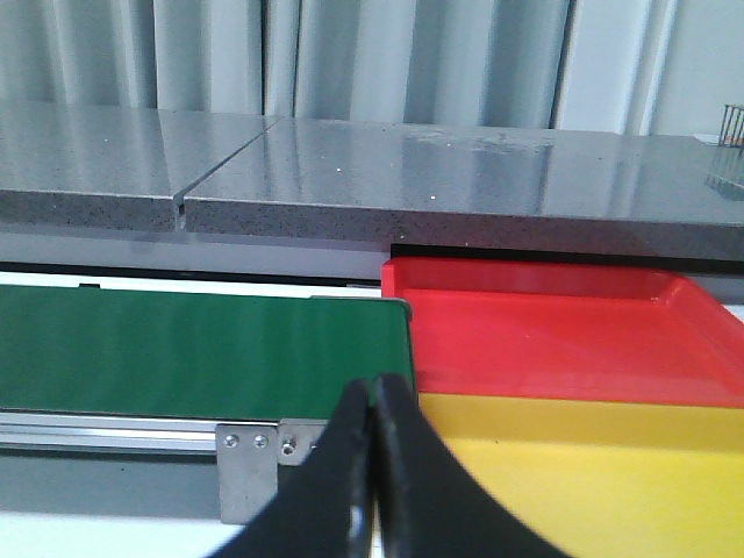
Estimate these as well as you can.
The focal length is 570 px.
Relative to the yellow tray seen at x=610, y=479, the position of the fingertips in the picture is higher.
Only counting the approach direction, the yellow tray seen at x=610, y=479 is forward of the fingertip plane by 7.9 in.
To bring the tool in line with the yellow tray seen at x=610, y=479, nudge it right.
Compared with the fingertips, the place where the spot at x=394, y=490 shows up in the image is lower.
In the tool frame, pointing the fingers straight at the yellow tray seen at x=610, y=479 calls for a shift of 5.9 in to the right and 7.3 in down.
